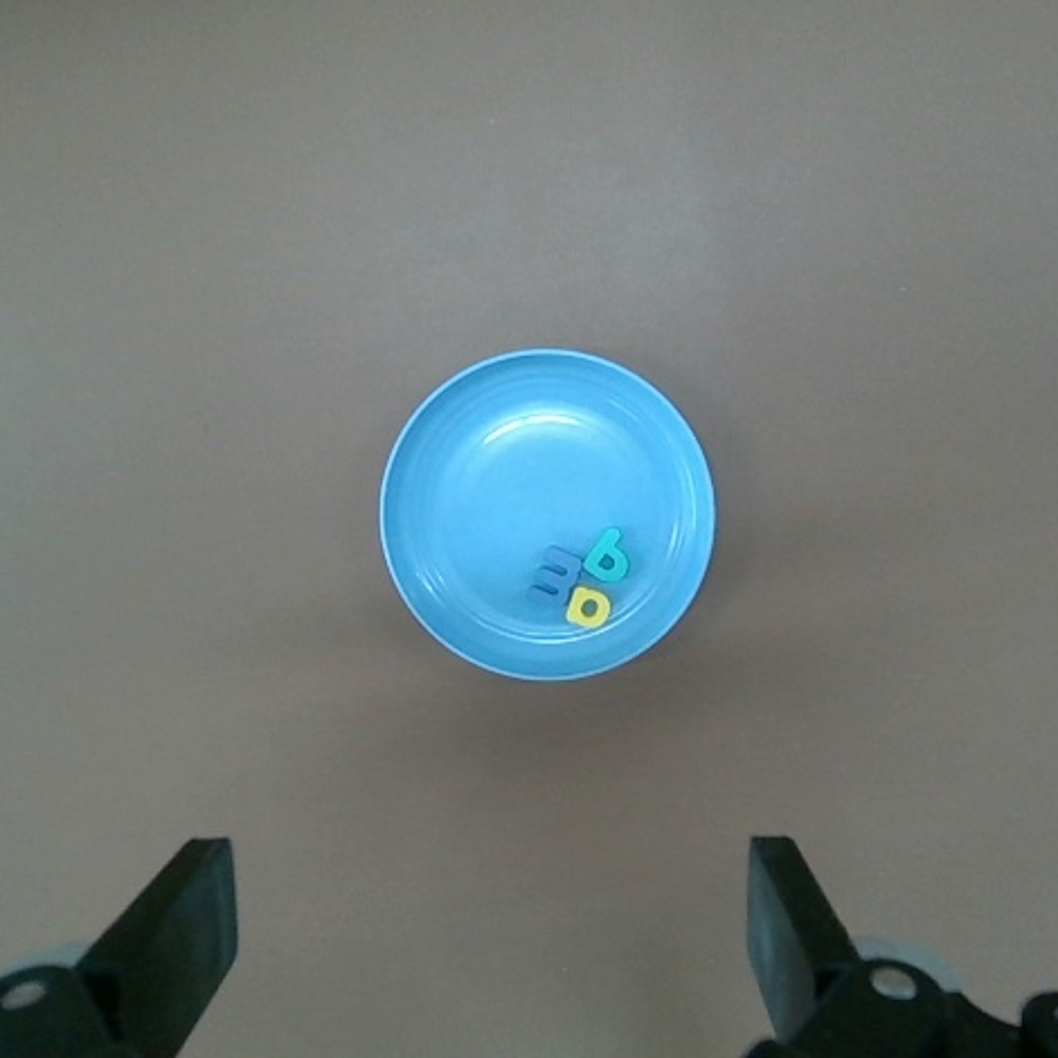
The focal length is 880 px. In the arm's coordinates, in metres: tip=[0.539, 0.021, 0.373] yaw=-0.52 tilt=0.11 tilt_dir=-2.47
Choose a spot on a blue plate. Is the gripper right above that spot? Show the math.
Blue plate: pixel (545, 485)
Spot straight below the gripper: (558, 512)
Error right in the picture ≈ -0.007 m
Error up in the picture ≈ 0.017 m
Picture right, in the arm's axes = (cos(yaw), sin(yaw)) = (cos(-0.52), sin(-0.52)) = (0.868, -0.497)
Picture up, in the arm's axes = (-sin(yaw), cos(yaw)) = (0.497, 0.868)
Move = error right · picture right + error up · picture up = -0.007 · (0.868, -0.497) + 0.017 · (0.497, 0.868) = (0.002, 0.018) m
Target = tip + move = (0.539, 0.021) + (0.002, 0.018) = (0.541, 0.039) m
Distance to move = √(0.002² + 0.018²) = 0.018 m
Lined up (within 0.02 m)? 0.018 < 0.02, so yes
